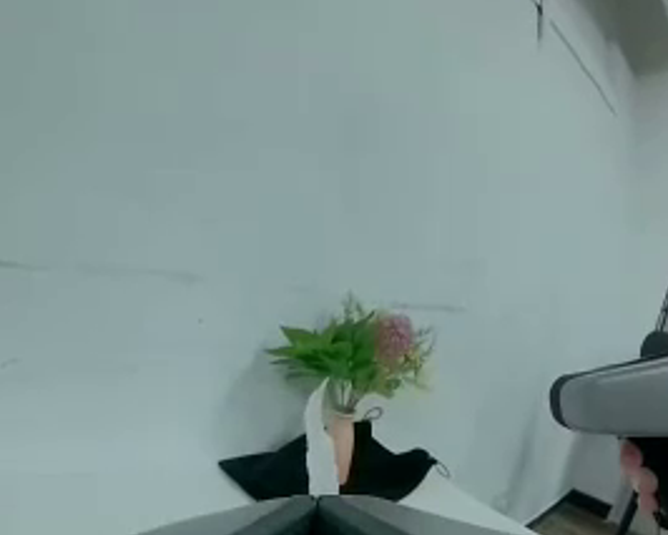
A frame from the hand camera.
The depth at the spot at [566, 81] is one hundred twenty-seven centimetres.
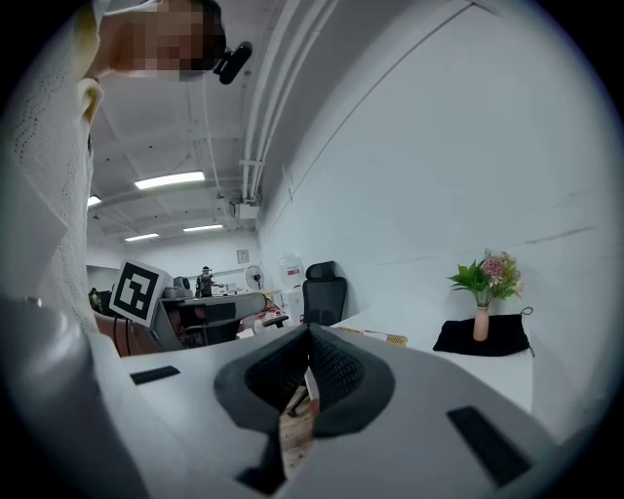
The depth at the spot at [395, 333] is fifty-six centimetres.
